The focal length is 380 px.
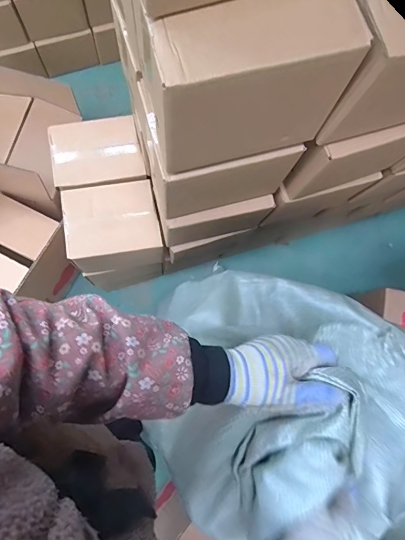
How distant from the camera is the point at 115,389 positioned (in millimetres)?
319

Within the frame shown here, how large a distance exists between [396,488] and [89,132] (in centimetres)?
87.3

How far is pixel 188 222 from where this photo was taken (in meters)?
0.679

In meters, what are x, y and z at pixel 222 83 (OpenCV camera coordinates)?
(0.018, -0.170, 0.345)

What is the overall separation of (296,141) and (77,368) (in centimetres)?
38.6

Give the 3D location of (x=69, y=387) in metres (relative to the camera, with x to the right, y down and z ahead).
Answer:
(-0.102, 0.089, 0.292)

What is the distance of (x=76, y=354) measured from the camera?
29.8 cm

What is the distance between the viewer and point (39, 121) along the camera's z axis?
111.8 centimetres

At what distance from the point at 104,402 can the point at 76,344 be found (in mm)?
67

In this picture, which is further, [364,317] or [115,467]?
[364,317]

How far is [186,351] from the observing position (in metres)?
0.339

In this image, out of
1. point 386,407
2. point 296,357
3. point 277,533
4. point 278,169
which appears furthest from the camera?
point 278,169

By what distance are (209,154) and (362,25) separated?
202 millimetres

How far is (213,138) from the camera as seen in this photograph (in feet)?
1.454

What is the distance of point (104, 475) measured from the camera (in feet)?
1.212

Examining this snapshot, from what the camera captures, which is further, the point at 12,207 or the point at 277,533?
the point at 12,207

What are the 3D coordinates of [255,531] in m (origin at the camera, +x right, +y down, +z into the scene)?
(0.058, 0.286, 0.428)

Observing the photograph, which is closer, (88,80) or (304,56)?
(304,56)

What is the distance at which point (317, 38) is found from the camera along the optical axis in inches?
13.62

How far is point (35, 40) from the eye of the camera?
4.173ft

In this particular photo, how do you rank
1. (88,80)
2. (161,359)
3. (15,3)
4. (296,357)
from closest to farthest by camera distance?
(161,359)
(296,357)
(15,3)
(88,80)

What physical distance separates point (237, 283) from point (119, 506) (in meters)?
0.349

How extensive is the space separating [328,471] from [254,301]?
25.3 cm
